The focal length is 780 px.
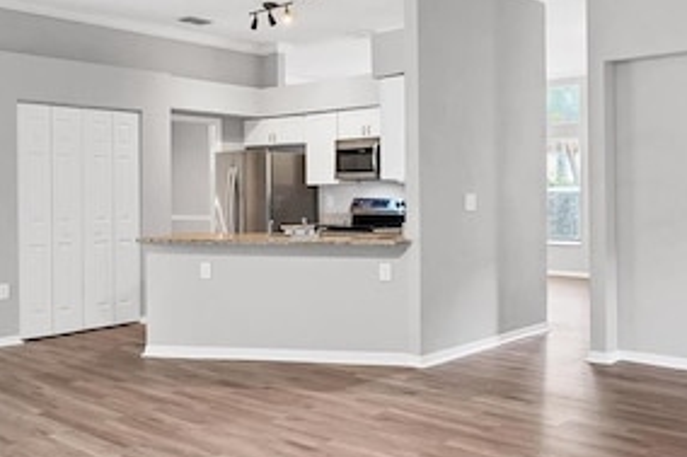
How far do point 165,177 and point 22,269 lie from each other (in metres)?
1.63

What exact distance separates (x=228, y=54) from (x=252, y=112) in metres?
0.82

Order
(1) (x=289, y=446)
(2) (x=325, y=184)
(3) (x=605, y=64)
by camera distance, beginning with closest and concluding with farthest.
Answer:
(1) (x=289, y=446), (3) (x=605, y=64), (2) (x=325, y=184)

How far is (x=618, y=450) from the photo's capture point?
3.76 m

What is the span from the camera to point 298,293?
5.73 m

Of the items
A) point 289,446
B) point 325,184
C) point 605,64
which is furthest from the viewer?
point 325,184

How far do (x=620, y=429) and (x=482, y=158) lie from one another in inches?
102

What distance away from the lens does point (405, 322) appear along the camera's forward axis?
18.2 feet

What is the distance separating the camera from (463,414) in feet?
14.4

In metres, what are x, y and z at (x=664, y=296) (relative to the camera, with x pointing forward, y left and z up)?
(5.44, -2.22, -0.46)

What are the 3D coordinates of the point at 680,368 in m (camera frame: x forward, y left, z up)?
(5.36, -2.30, -0.95)

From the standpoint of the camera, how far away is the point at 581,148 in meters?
11.2

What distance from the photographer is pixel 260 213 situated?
27.6ft

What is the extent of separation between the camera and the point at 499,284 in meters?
6.32

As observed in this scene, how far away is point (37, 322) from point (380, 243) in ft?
10.5

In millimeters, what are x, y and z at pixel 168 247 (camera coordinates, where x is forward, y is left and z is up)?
(5926, 1324, -141)

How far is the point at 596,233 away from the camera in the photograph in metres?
5.44

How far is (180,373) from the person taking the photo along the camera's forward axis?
5.39m

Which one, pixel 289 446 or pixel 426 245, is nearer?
pixel 289 446

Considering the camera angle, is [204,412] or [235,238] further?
[235,238]

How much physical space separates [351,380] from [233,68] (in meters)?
4.87

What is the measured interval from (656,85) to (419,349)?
97.2 inches

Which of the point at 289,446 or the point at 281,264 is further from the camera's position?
the point at 281,264
